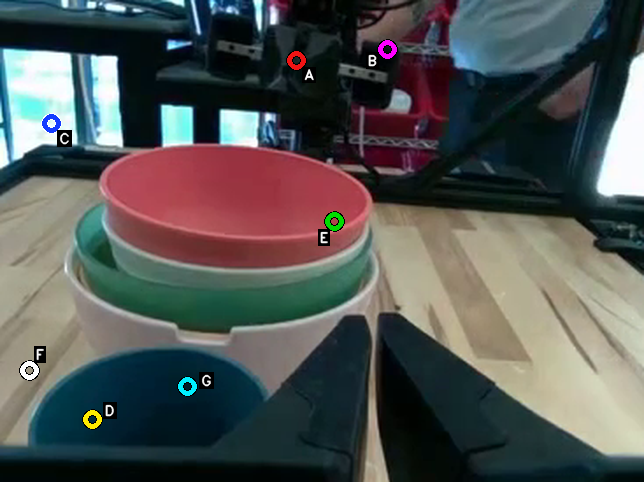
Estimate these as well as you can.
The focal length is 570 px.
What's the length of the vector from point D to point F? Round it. 7 inches.
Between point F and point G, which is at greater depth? Point F.
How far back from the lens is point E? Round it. 14 inches.
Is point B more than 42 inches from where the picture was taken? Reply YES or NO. NO.
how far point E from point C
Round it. 109 inches.
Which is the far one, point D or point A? Point A.
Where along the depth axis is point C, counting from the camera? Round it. 107 inches.
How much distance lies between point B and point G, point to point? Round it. 17 inches.
